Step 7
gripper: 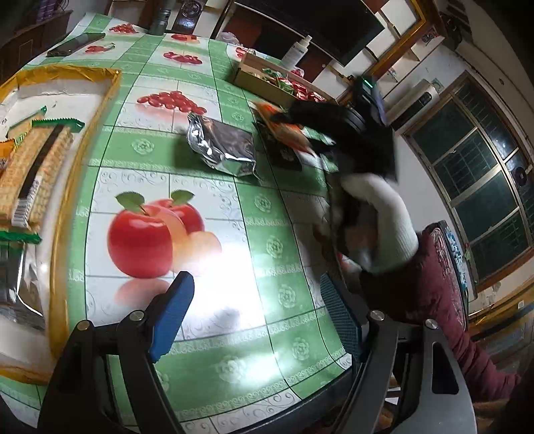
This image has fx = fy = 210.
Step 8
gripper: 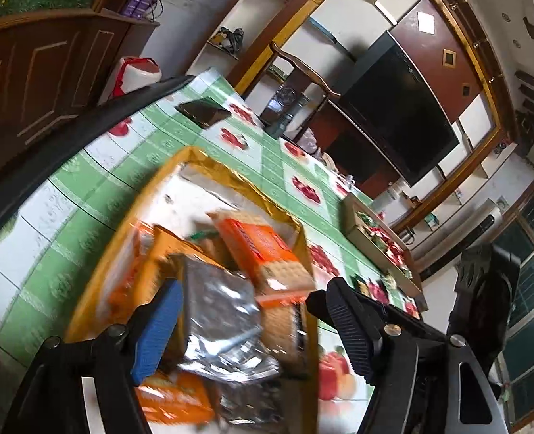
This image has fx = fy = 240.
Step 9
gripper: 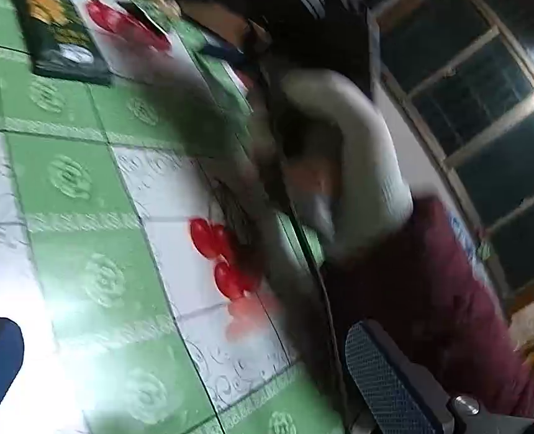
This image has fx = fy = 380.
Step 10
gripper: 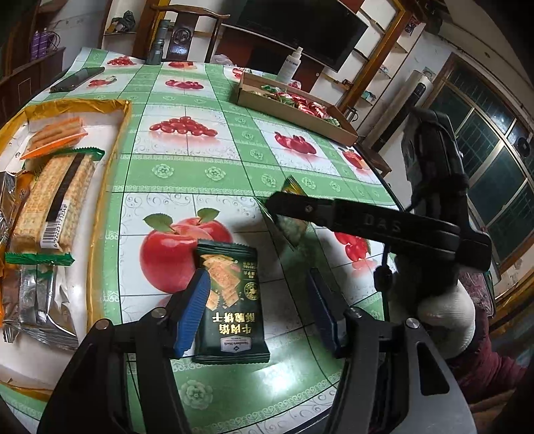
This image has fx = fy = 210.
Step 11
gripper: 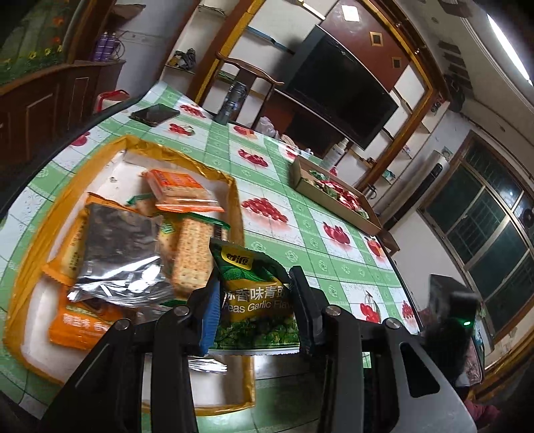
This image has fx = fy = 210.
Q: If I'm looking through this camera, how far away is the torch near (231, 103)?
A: 57.0 cm.
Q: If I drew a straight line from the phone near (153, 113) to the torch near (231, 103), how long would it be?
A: 25.5 cm.
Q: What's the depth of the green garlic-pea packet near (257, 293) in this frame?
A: 10.3 cm.
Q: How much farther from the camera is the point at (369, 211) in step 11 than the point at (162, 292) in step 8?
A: 51.2 cm.
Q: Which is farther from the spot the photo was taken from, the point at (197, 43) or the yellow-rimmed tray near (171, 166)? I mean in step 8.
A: The point at (197, 43).
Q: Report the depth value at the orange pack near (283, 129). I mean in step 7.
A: 25.5 cm.
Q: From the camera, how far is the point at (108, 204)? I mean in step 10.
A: 13.4 cm.
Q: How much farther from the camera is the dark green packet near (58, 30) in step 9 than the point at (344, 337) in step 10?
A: 11.2 cm.
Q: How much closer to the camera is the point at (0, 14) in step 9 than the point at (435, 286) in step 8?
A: 227.0 cm.
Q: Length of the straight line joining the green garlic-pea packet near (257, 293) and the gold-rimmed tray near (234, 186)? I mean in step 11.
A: 20.7 cm.
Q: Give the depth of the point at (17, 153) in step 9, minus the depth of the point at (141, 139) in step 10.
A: -7.7 cm.
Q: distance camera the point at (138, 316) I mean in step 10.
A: 10.9 cm.
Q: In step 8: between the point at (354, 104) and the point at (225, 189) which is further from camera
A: The point at (354, 104).
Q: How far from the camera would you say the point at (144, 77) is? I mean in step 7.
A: 22.1 cm.
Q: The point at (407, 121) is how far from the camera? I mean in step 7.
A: 191.6 cm.
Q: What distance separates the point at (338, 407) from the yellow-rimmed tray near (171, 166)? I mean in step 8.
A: 31.6 cm.
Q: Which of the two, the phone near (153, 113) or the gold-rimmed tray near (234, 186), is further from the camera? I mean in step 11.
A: The phone.
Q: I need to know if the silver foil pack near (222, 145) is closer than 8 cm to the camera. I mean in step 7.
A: Nope.
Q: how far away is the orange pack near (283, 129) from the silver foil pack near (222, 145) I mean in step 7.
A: 10.7 cm.
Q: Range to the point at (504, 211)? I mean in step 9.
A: 270.6 cm.
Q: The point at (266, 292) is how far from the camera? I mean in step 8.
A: 17.7 cm.
